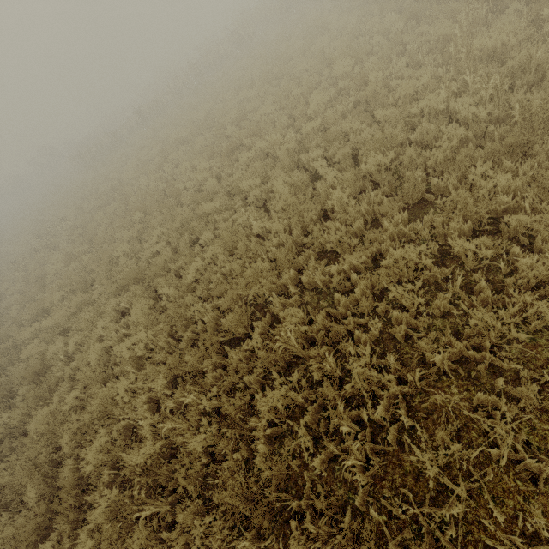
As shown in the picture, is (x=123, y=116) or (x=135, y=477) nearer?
(x=135, y=477)

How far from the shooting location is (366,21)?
10.4 meters

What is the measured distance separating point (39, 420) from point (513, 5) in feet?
45.9

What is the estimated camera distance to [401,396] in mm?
3211

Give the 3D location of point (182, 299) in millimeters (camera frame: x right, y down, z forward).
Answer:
(-2005, 550, 5969)

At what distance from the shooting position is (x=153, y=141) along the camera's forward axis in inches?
669

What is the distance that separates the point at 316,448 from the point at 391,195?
4.62 meters

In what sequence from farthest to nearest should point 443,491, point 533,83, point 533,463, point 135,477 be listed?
point 533,83
point 135,477
point 443,491
point 533,463

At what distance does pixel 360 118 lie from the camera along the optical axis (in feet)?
23.0

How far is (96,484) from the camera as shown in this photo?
475cm

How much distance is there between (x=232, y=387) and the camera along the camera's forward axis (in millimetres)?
4656

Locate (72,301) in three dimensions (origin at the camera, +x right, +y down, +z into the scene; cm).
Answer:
(-623, 83, 846)

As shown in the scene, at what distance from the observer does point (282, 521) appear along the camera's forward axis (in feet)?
10.6

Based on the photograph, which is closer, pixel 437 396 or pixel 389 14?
pixel 437 396

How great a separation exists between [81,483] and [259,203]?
22.8 feet

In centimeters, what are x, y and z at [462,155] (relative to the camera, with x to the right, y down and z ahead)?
(305, -192, 445)

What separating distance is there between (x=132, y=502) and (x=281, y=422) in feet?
8.51

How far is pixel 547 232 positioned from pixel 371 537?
4.05 metres

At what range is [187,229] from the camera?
27.9ft

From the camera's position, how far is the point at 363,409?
3.50 meters

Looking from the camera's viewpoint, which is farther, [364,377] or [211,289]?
[211,289]

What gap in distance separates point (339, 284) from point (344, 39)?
11.7 m

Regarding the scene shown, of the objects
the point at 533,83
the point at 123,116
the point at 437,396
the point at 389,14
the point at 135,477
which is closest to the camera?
the point at 437,396
